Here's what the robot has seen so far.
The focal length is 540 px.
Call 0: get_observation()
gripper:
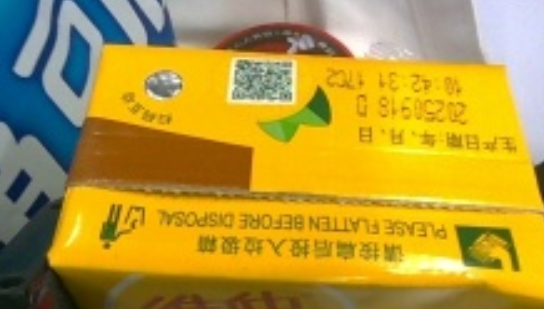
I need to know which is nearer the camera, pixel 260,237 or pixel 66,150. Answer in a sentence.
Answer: Out of pixel 260,237 and pixel 66,150, closest to the camera is pixel 260,237.
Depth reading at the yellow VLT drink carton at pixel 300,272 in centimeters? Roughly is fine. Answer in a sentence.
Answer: The estimated depth of the yellow VLT drink carton at pixel 300,272 from the camera is 7 cm.
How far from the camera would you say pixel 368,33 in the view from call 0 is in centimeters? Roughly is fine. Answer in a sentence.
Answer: The z-distance from the camera to pixel 368,33 in the view from call 0 is 23 cm.
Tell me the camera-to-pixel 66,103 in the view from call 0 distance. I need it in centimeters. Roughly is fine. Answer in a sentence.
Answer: Measured from the camera, pixel 66,103 in the view from call 0 is 12 cm away.
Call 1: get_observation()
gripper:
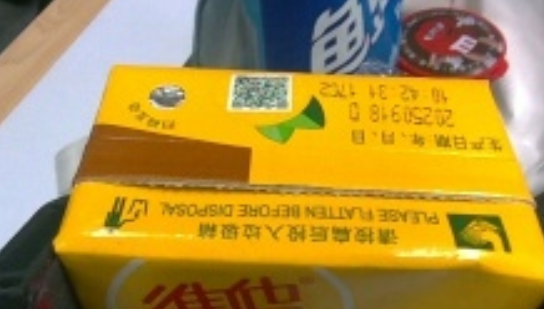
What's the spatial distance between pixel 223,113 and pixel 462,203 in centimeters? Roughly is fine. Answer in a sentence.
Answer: The segment joining pixel 223,113 and pixel 462,203 has a length of 4 cm.
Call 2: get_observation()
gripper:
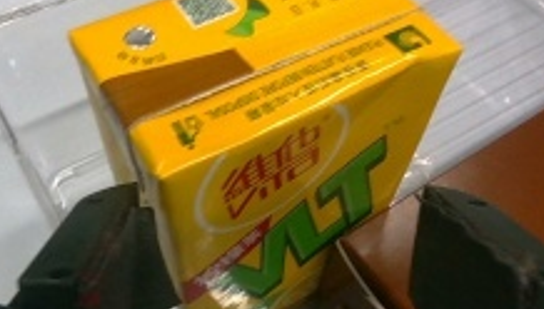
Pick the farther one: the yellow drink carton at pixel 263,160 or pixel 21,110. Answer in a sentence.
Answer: For the yellow drink carton at pixel 263,160 versus pixel 21,110, the deeper object is pixel 21,110.
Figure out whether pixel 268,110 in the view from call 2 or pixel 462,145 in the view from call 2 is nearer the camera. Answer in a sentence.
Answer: Of pixel 462,145 in the view from call 2 and pixel 268,110 in the view from call 2, the one in front from the camera's view is pixel 268,110 in the view from call 2.
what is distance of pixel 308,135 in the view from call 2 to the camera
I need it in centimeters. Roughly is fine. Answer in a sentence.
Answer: In camera coordinates, pixel 308,135 in the view from call 2 has a depth of 10 cm.
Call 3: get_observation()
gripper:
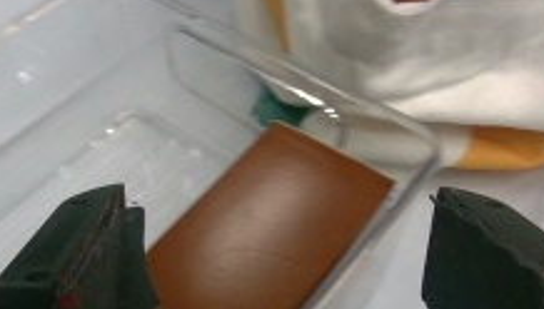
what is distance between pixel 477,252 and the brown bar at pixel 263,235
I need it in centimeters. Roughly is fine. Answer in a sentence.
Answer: Between pixel 477,252 and the brown bar at pixel 263,235, the distance is 8 cm.
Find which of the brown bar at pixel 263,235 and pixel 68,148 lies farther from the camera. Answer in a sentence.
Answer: Of the brown bar at pixel 263,235 and pixel 68,148, the one sitting further away is pixel 68,148.
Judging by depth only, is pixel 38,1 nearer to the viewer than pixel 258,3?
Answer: no
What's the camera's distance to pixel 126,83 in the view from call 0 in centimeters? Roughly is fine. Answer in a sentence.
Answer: Along the camera's viewing axis, pixel 126,83 in the view from call 0 is 8 cm out.
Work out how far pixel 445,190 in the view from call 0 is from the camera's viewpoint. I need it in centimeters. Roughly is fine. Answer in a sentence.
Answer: In camera coordinates, pixel 445,190 in the view from call 0 has a depth of 8 cm.
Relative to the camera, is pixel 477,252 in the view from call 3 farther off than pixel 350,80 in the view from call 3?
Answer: no
